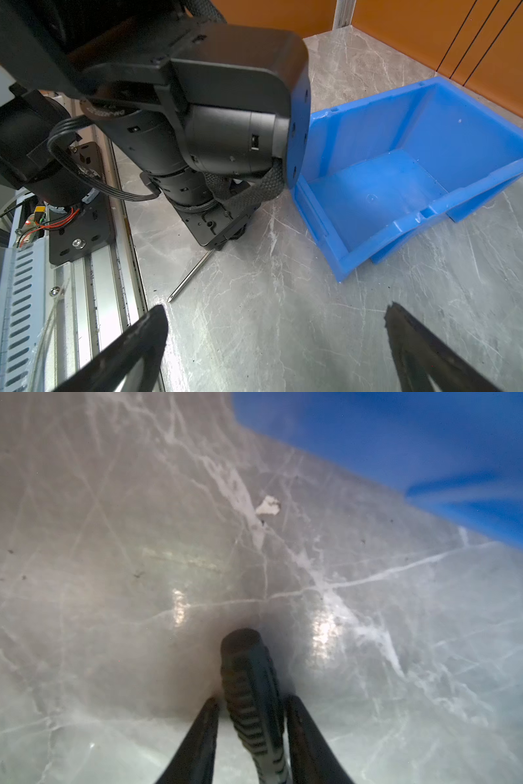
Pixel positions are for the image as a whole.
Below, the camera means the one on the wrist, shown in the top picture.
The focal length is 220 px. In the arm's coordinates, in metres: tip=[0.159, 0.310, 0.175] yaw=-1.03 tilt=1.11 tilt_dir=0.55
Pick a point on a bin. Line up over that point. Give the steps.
Bin: at (361, 136)
Going straight down, the gripper lands at: (275, 344)
Gap right in the picture ≈ 0.122 m
Gap up in the picture ≈ 0.227 m
Picture right, in the arm's axes = (cos(yaw), sin(yaw)) = (cos(-1.03), sin(-1.03)) = (0.515, -0.857)
Picture up, in the arm's axes = (-sin(yaw), cos(yaw)) = (0.857, 0.515)
Move = gap right * picture right + gap up * picture up = 0.122 * (0.515, -0.857) + 0.227 * (0.857, 0.515) = (0.257, 0.012) m
New position = tip + move = (0.159, 0.310) + (0.257, 0.012) = (0.416, 0.322) m
Distance to move = sqrt(0.257^2 + 0.012^2) = 0.257 m
Lined up already (within 0.02 m)? 0.257 >= 0.02, so no
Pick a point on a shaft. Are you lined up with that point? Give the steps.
Shaft: at (190, 274)
Going straight down, the gripper lands at: (275, 344)
Gap right in the picture ≈ -0.099 m
Gap up in the picture ≈ 0.064 m
Picture right, in the arm's axes = (cos(yaw), sin(yaw)) = (cos(-1.03), sin(-1.03)) = (0.515, -0.857)
Picture up, in the arm's axes = (-sin(yaw), cos(yaw)) = (0.857, 0.515)
Move = gap right * picture right + gap up * picture up = -0.099 * (0.515, -0.857) + 0.064 * (0.857, 0.515) = (0.004, 0.118) m
New position = tip + move = (0.159, 0.310) + (0.004, 0.118) = (0.163, 0.428) m
Distance to move = sqrt(0.004^2 + 0.118^2) = 0.118 m
Lined up (within 0.02 m)? 0.118 >= 0.02, so no
